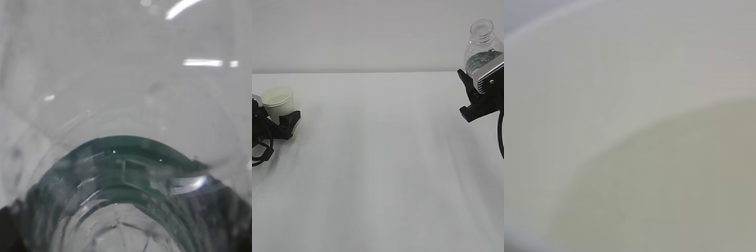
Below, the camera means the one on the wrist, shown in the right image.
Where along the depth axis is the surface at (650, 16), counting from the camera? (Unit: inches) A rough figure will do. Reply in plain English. The surface at (650, 16) appears at a camera distance of 4 in.
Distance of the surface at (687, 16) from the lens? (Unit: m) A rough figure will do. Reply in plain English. In camera coordinates, the surface at (687, 16) has a depth of 0.11 m.
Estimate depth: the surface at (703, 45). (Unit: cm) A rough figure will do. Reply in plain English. The z-distance from the camera to the surface at (703, 45) is 11 cm.
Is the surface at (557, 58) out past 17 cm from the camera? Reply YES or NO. NO
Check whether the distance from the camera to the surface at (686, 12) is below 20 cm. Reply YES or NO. YES
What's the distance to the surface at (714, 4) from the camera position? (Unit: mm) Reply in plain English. Along the camera's viewing axis, the surface at (714, 4) is 106 mm out.
